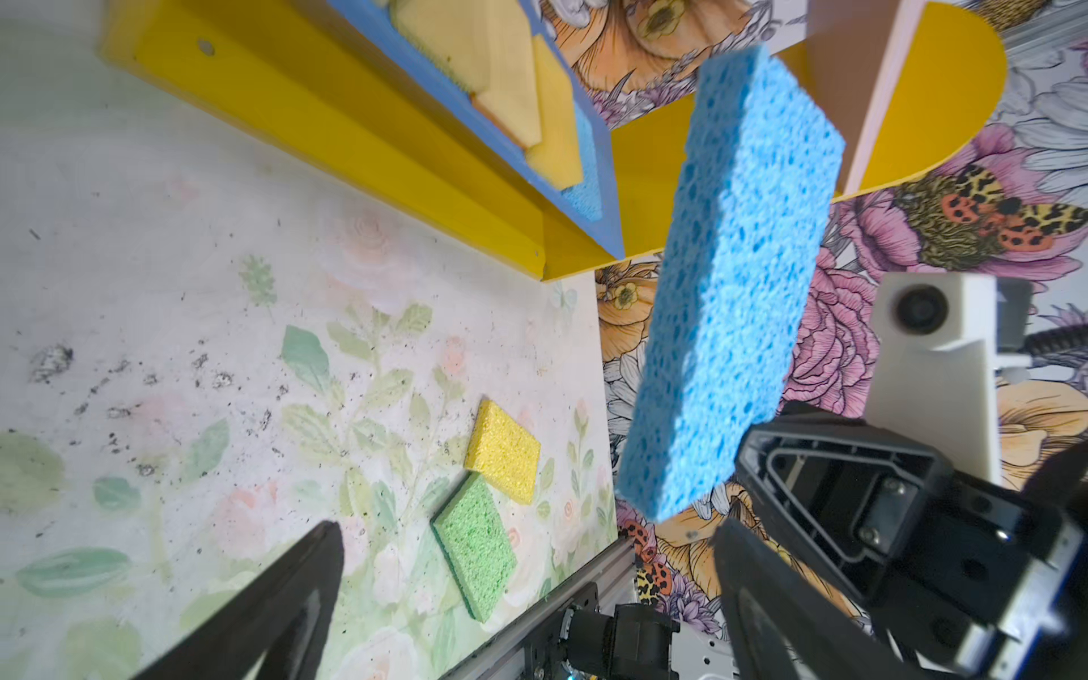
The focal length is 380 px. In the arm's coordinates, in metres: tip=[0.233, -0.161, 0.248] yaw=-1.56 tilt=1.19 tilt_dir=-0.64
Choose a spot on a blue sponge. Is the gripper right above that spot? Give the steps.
Blue sponge: at (765, 145)
Spot straight below the gripper: (170, 513)
Gap right in the picture ≈ 0.018 m
Gap up in the picture ≈ 0.097 m
Picture right, in the arm's axes = (cos(yaw), sin(yaw)) = (cos(-1.56), sin(-1.56)) = (0.011, -1.000)
Picture up, in the arm's axes = (-sin(yaw), cos(yaw)) = (1.000, 0.011)
Move = gap right × picture right + gap up × picture up = 0.018 × (0.011, -1.000) + 0.097 × (1.000, 0.011) = (0.097, -0.017) m
New position = tip + move = (0.233, -0.161) + (0.097, -0.017) = (0.330, -0.178) m
Length of the move = √(0.097² + (-0.017)²) = 0.098 m
Lined up (within 0.02 m)? 0.098 ≥ 0.02, so no
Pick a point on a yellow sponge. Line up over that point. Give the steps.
Yellow sponge: at (504, 449)
Spot straight below the gripper: (170, 513)
Gap right in the picture ≈ 0.291 m
Gap up in the picture ≈ 0.049 m
Picture right, in the arm's axes = (cos(yaw), sin(yaw)) = (cos(-1.56), sin(-1.56)) = (0.011, -1.000)
Picture up, in the arm's axes = (-sin(yaw), cos(yaw)) = (1.000, 0.011)
Move = gap right × picture right + gap up × picture up = 0.291 × (0.011, -1.000) + 0.049 × (1.000, 0.011) = (0.052, -0.290) m
New position = tip + move = (0.233, -0.161) + (0.052, -0.290) = (0.285, -0.451) m
Length of the move = √(0.052² + (-0.290)²) = 0.295 m
Already lined up (within 0.02 m)? 0.295 ≥ 0.02, so no
